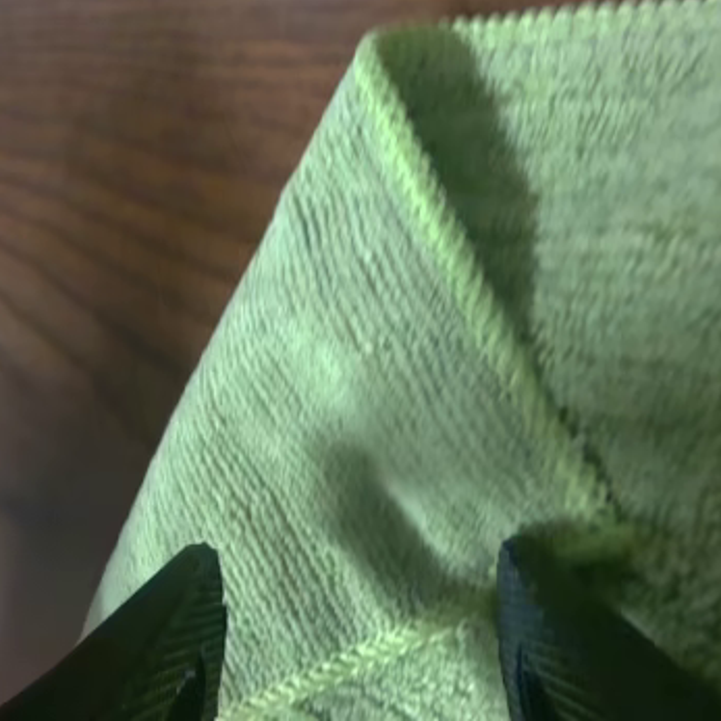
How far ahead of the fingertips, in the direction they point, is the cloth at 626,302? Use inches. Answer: ~0.4 inches
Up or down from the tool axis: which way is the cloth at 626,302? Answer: up
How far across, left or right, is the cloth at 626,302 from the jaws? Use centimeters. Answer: right: 3.6 centimeters
